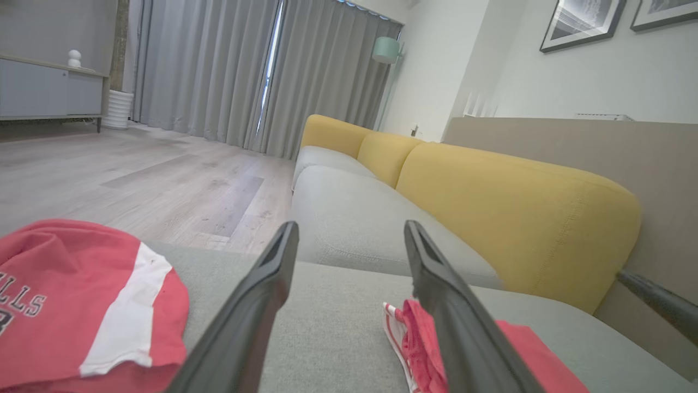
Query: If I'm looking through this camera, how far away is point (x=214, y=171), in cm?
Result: Point (x=214, y=171) sits about 207.8 cm away.
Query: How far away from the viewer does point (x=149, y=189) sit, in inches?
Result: Approximately 55.7 in.
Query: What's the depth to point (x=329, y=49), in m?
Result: That's 3.258 m.
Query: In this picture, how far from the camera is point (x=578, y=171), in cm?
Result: Maybe 74.5 cm.
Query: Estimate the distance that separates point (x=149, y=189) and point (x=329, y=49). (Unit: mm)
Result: I get 2748 mm.
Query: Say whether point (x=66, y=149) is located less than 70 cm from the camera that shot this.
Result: no
